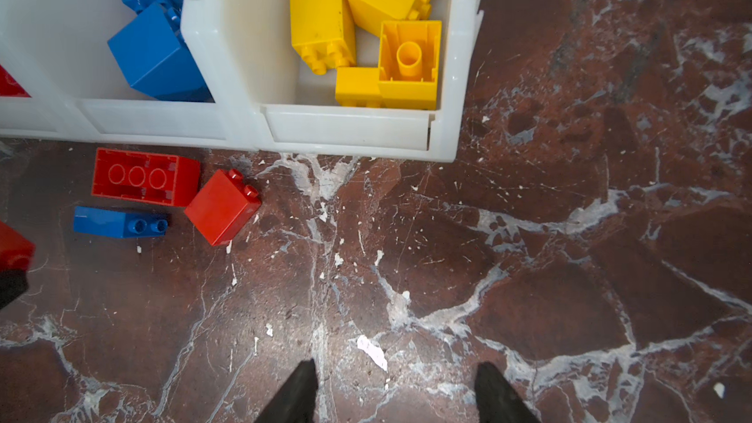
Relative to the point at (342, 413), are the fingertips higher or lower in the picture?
higher
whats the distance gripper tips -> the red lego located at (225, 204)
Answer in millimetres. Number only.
161
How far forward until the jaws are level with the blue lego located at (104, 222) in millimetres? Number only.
108
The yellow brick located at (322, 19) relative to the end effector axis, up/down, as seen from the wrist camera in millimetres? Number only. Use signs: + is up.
100
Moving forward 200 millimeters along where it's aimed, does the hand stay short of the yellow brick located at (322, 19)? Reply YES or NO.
NO
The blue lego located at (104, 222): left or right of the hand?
left
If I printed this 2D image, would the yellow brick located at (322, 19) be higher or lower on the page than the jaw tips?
higher
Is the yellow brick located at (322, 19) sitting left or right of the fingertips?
left
